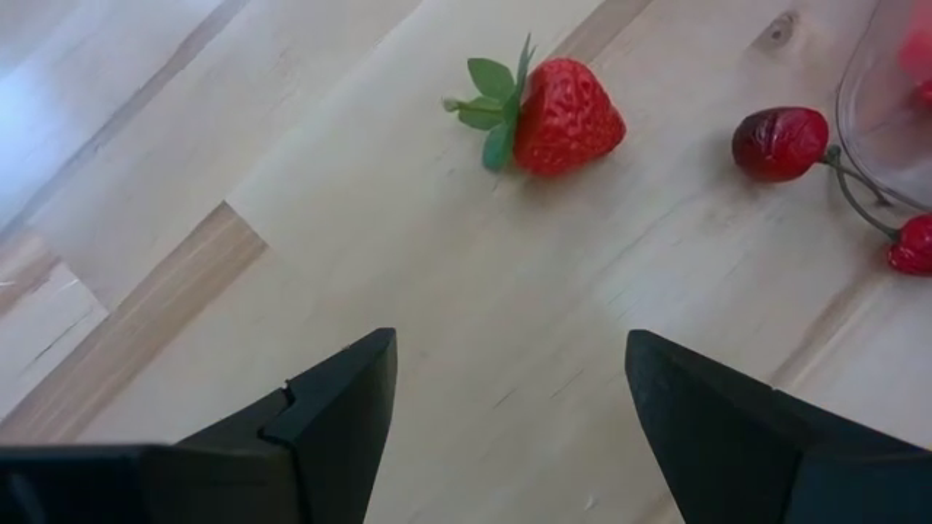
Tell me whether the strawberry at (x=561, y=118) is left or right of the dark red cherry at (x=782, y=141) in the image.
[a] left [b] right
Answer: [a] left
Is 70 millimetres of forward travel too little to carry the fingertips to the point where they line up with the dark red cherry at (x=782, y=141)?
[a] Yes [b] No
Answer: [b] No
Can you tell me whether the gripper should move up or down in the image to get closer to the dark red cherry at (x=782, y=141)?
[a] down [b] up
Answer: [b] up
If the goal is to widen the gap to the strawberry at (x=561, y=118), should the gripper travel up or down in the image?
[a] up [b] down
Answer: [b] down
